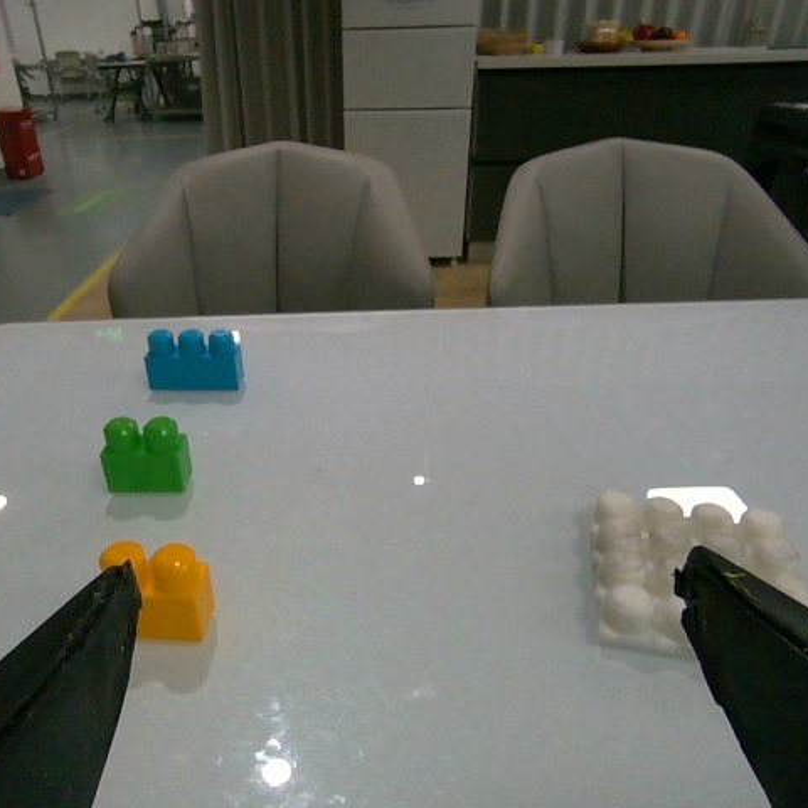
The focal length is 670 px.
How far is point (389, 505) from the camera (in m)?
0.53
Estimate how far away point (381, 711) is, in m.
0.37
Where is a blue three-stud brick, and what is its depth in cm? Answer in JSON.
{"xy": [192, 359], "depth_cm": 68.5}
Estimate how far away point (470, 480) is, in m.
0.55
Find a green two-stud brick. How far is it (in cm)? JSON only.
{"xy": [147, 458], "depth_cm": 53.1}
